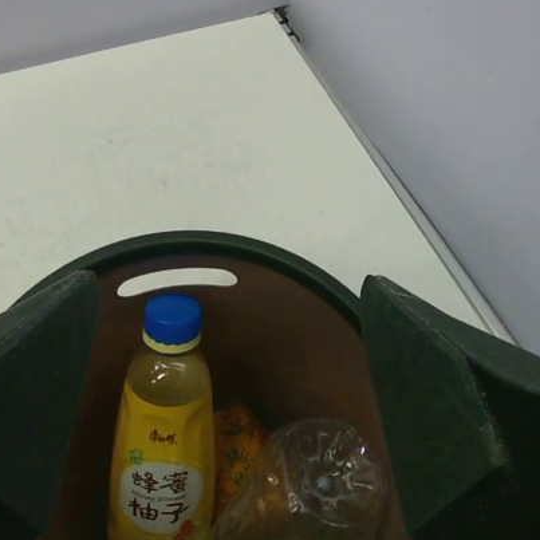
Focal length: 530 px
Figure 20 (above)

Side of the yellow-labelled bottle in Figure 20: left.
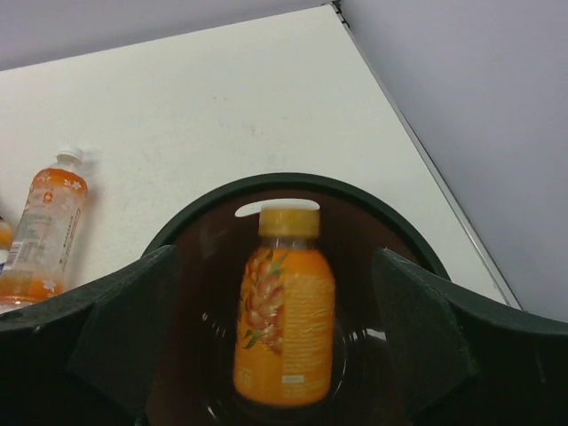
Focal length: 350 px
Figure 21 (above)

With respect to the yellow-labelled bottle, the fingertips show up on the right side of the frame.
